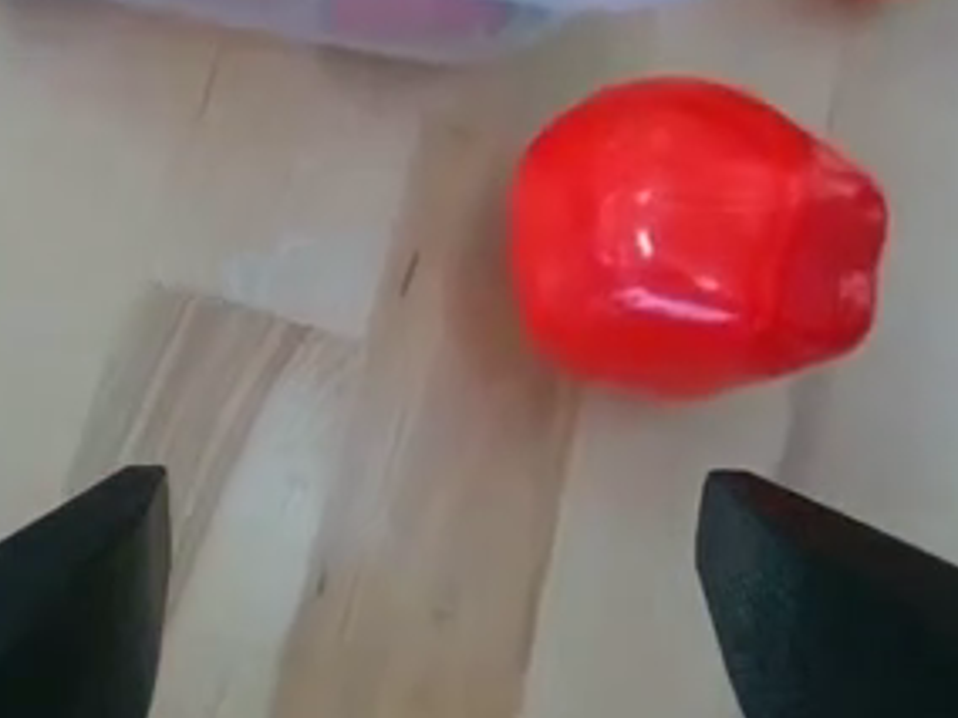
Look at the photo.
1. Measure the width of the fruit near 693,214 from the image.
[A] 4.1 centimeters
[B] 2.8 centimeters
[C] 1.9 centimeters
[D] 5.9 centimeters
D
